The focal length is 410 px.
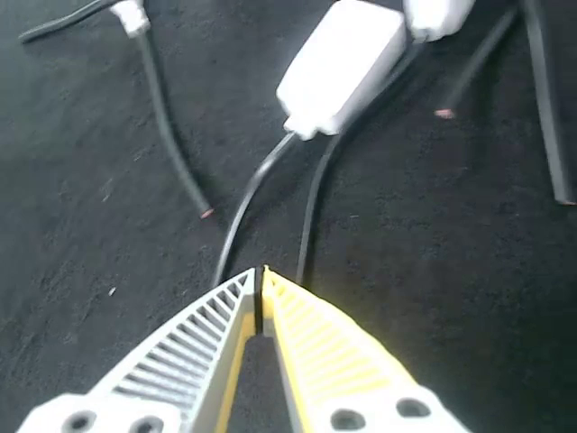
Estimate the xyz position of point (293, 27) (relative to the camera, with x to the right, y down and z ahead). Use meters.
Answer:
(0.007, -0.086, 0.193)

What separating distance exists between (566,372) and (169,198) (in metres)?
0.16

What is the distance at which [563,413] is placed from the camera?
0.12m

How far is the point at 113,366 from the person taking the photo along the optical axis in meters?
0.17

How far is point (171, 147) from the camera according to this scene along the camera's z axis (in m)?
0.19

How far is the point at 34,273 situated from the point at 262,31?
0.530 ft

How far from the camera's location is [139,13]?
221mm

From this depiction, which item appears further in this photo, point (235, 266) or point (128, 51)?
point (128, 51)

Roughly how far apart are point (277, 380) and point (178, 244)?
0.232ft

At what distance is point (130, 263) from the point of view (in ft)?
0.61

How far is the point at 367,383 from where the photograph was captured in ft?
0.27

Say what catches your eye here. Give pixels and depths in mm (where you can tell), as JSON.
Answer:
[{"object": "dull black cord", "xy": [309, 212]}, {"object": "smooth white plastic socket", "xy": [343, 67], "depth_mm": 154}]

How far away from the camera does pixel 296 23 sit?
19.3 cm

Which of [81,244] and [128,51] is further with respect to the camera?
[128,51]

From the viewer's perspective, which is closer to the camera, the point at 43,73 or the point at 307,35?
the point at 307,35

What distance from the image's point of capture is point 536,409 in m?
0.12

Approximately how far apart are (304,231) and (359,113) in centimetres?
5.3

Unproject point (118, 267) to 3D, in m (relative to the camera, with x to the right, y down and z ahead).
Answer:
(-0.073, 0.026, 0.187)
